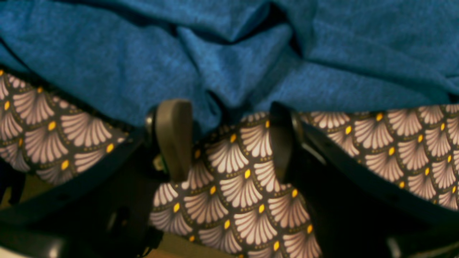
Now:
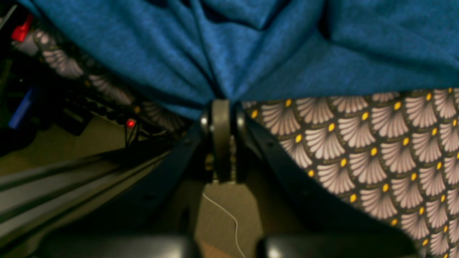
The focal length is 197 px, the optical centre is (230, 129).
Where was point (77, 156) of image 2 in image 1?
hidden
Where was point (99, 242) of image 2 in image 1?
on the gripper
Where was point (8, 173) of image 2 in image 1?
out of view
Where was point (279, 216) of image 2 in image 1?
on the gripper
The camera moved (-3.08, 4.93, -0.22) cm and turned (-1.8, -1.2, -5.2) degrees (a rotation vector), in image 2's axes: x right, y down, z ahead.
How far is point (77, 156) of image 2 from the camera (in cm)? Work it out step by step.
Match in image 1: hidden, so can't triangulate
Depth ≈ 85.6 cm
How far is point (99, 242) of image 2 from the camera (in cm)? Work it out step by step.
Match in image 1: it moves with the camera, so can't triangulate
Depth ≈ 3.6 cm
